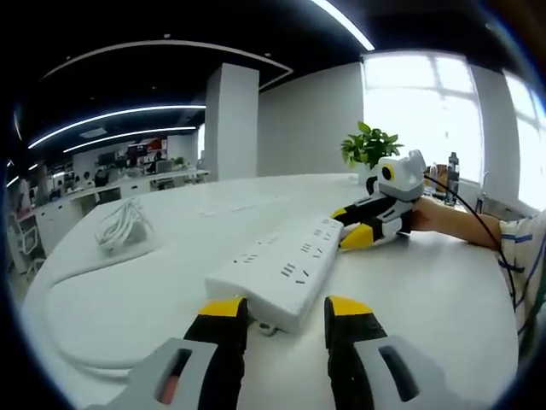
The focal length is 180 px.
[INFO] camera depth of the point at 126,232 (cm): 19.7
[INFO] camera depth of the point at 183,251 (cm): 22.6
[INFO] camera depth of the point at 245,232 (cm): 29.4
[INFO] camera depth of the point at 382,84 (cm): 160.3
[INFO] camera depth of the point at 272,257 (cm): 16.1
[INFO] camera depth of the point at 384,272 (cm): 17.7
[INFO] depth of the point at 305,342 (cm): 10.7
